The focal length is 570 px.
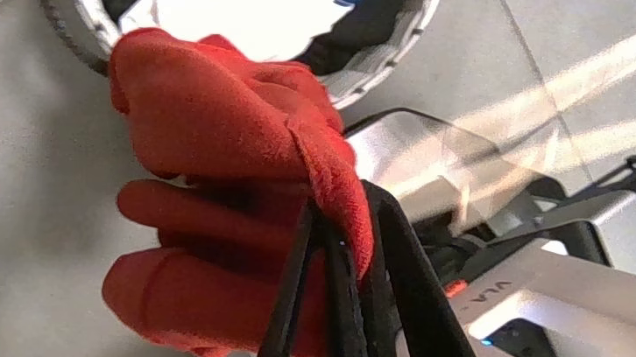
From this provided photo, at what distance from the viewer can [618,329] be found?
1.179ft

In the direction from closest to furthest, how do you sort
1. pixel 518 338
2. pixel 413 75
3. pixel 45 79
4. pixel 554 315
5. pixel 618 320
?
pixel 618 320 < pixel 554 315 < pixel 518 338 < pixel 45 79 < pixel 413 75

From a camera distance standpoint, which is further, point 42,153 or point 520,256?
point 42,153

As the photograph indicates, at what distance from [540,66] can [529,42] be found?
4.9 centimetres

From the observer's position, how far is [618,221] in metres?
0.51

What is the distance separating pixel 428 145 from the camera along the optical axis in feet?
2.29

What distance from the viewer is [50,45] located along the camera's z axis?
825 mm

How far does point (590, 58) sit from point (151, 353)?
0.94 metres

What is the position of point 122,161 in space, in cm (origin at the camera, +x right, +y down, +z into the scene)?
(-29.3, -2.5, 85.1)

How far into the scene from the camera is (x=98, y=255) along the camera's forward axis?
0.85 m

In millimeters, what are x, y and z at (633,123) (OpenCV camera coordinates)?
(607, -104, 1131)

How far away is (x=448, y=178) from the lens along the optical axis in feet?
2.31

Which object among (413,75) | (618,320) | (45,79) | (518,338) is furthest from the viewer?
(413,75)

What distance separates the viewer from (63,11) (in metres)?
0.46

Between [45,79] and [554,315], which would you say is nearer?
[554,315]

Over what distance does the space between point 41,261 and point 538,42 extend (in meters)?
0.92

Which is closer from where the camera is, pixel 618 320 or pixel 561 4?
pixel 618 320

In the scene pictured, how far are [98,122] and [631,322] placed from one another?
73.6cm

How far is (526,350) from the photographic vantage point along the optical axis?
1.693 ft

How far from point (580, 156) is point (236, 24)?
79.3cm

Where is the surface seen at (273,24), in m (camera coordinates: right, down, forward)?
(-0.043, -0.150, 0.569)

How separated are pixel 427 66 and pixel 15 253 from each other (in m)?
0.72

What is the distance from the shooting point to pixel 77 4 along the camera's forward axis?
507 millimetres
